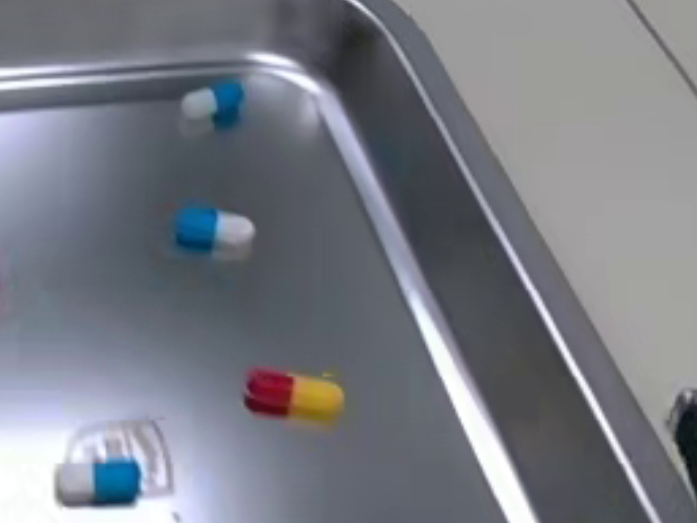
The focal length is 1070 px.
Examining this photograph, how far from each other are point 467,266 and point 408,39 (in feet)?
0.250

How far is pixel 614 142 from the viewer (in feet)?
1.127

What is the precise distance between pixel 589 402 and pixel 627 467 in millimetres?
17

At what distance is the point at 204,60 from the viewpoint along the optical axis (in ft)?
1.049

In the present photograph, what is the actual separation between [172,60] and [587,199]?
0.424ft

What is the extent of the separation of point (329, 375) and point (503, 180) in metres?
0.070

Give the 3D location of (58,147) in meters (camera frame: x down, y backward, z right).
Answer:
(-0.031, -0.287, -0.080)

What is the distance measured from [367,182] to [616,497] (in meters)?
0.116

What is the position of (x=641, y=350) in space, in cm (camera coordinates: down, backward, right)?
(2.4, -28.8, 7.7)

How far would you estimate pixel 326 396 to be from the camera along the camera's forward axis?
0.812ft

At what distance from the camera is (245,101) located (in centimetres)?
31.5

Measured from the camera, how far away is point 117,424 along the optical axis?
23.5 centimetres

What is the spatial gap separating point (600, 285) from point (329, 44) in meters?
0.106

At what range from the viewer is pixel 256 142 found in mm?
306

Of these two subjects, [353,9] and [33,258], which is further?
[353,9]

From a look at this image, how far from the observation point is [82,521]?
217mm

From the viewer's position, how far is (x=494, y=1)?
1.248ft

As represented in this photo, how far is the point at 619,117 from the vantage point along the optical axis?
1.157ft

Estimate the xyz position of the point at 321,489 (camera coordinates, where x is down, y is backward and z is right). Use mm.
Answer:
(51, -237, -6)
